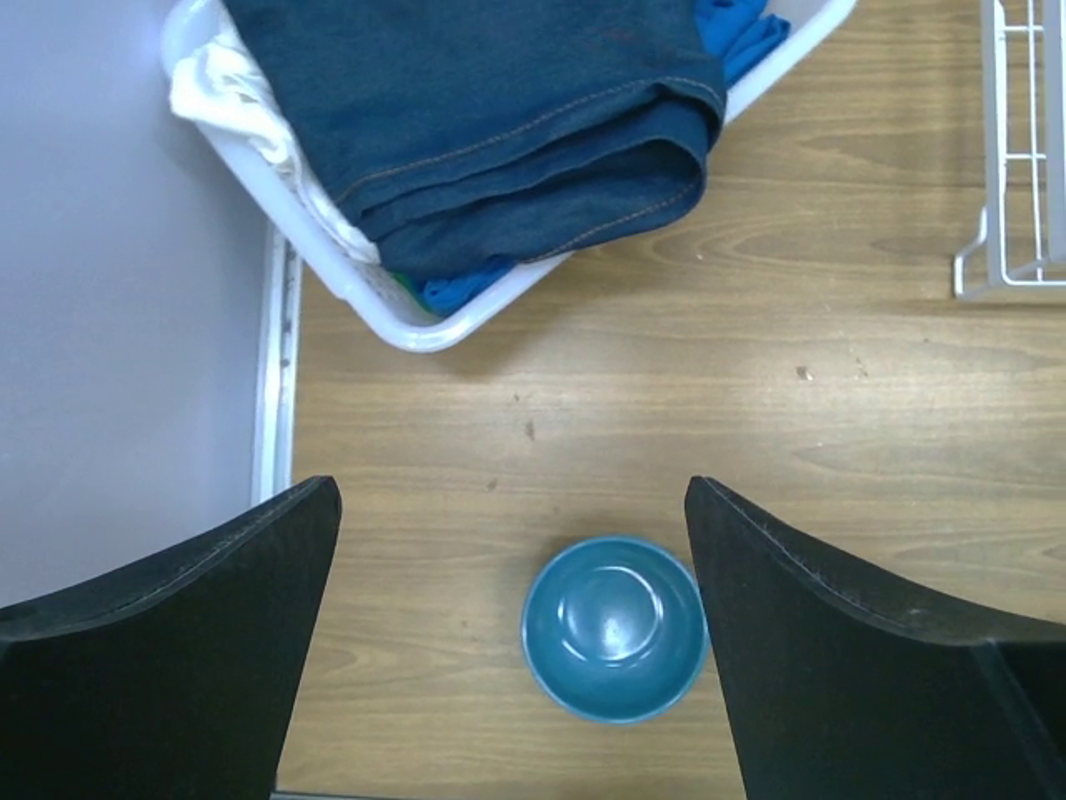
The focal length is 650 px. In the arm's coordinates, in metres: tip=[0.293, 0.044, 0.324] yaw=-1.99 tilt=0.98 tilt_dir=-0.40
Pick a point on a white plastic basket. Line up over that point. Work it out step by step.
White plastic basket: pixel (360, 284)
Going straight down, the gripper lands at: (545, 483)
Offset right in the image ≈ -0.100 m
Offset up in the image ≈ 0.112 m
Image right, in the arm's axes = (cos(yaw), sin(yaw)) = (cos(-1.99), sin(-1.99)) = (-0.407, -0.913)
Image up, in the arm's axes = (-sin(yaw), cos(yaw)) = (0.913, -0.407)
Move = offset right * image right + offset up * image up = -0.100 * (-0.407, -0.913) + 0.112 * (0.913, -0.407) = (0.143, 0.046) m
New position = tip + move = (0.293, 0.044) + (0.143, 0.046) = (0.436, 0.090) m
Length of the move = sqrt(0.143^2 + 0.046^2) = 0.150 m
Lined up before the move (within 0.02 m)? 0.150 >= 0.02, so no
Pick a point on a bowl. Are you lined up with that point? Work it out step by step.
Bowl: pixel (617, 640)
Going straight down, the gripper lands at: (545, 483)
Offset right in the image ≈ 0.049 m
Offset up in the image ≈ -0.106 m
Image right, in the arm's axes = (cos(yaw), sin(yaw)) = (cos(-1.99), sin(-1.99)) = (-0.407, -0.913)
Image up, in the arm's axes = (-sin(yaw), cos(yaw)) = (0.913, -0.407)
Move = offset right * image right + offset up * image up = 0.049 * (-0.407, -0.913) + (-0.106) * (0.913, -0.407) = (-0.117, -0.002) m
New position = tip + move = (0.293, 0.044) + (-0.117, -0.002) = (0.176, 0.042) m
Length of the move = sqrt((-0.117)^2 + (-0.002)^2) = 0.117 m
Lined up (within 0.02 m)? 0.117 >= 0.02, so no
